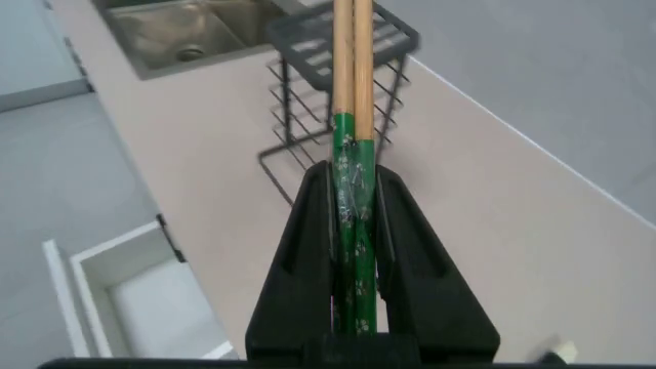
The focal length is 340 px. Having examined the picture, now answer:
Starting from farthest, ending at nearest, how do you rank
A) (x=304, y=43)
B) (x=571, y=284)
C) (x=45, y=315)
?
(x=45, y=315) → (x=571, y=284) → (x=304, y=43)

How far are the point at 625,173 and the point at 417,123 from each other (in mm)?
349

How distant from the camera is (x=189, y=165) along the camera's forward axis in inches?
19.60

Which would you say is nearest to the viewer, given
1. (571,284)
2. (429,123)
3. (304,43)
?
(304,43)

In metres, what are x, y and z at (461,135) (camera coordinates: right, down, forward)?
(0.270, -0.095, 0.676)

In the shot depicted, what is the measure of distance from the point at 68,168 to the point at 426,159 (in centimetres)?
146.2

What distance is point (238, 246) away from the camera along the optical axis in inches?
16.81

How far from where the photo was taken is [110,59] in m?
0.635

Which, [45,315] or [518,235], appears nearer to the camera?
[518,235]

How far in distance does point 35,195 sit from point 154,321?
38.17 inches

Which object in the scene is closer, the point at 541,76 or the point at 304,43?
the point at 304,43

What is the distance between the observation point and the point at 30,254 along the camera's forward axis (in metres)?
1.154

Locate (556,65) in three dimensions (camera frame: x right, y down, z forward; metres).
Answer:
(0.384, -0.198, 0.563)

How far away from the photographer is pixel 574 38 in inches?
20.89

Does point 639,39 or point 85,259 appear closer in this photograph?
point 639,39

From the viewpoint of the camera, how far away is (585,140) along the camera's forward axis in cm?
57.4

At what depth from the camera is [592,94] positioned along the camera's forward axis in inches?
21.30

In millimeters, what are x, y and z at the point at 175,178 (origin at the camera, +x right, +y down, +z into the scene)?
(-214, -6, 476)

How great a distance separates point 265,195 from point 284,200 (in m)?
0.028

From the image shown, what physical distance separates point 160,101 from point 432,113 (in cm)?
51.8

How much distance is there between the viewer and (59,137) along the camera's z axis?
4.847 feet

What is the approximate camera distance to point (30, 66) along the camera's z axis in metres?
1.396

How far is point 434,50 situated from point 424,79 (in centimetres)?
6.2
